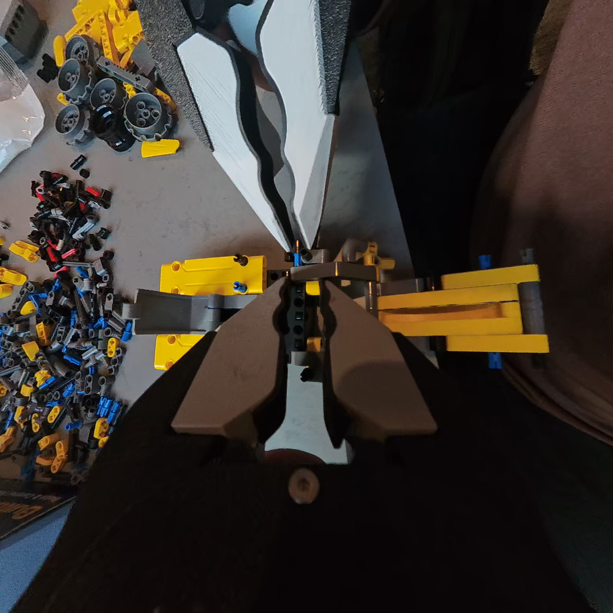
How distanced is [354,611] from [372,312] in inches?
4.61

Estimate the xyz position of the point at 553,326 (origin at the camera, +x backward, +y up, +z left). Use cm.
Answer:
(-16.3, -1.2, -15.6)

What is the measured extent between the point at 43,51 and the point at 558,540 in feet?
2.27

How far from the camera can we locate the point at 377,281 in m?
0.15

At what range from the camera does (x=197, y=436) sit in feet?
0.20

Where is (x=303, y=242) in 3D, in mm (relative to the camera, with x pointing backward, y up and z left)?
(-147, 36, 2)

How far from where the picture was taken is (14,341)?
213 millimetres

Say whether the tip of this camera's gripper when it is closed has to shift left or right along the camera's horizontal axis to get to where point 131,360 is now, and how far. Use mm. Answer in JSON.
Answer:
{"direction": "left", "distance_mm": 141}

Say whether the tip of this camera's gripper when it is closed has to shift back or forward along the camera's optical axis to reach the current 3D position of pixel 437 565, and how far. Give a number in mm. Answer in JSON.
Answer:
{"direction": "back", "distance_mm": 112}

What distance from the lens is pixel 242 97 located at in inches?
4.60

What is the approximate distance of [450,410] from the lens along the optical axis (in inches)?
2.68

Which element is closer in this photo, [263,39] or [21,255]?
[263,39]

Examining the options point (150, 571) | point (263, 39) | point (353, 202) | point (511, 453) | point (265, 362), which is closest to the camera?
point (150, 571)

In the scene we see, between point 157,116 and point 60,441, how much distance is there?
0.28 meters

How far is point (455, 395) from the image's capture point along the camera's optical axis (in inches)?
2.83

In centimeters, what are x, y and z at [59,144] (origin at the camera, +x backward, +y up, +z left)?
(-25.8, 16.2, 24.7)

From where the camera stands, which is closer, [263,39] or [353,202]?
[263,39]

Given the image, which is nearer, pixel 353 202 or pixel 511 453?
pixel 353 202

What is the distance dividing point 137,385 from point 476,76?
80.3 cm

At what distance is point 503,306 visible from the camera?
117 mm

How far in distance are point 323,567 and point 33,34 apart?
505 mm

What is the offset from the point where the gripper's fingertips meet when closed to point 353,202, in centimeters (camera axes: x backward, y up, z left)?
(-2.5, 5.7, -3.2)

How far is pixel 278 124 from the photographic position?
199 millimetres

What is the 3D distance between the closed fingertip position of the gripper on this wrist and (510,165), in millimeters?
162

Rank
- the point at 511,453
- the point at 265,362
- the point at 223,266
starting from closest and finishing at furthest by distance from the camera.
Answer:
the point at 265,362
the point at 223,266
the point at 511,453

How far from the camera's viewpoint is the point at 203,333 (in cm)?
15.4

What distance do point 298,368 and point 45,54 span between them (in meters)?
0.41
